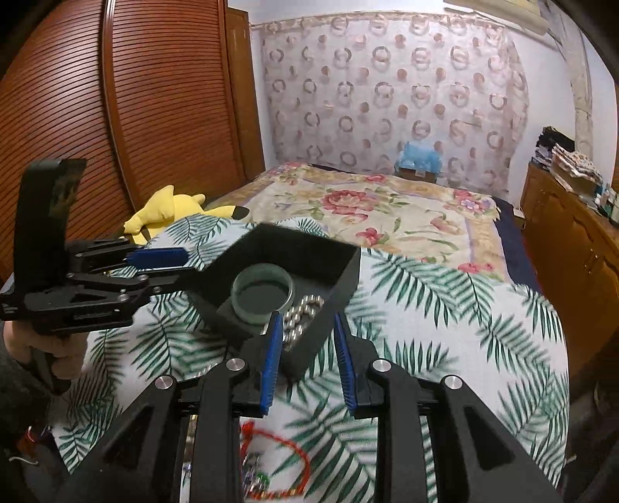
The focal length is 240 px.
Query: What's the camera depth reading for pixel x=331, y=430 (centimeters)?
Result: 14.8 centimetres.
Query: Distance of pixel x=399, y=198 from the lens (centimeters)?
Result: 108.2 centimetres.
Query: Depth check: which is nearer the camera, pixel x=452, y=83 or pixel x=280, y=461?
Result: Pixel x=280, y=461.
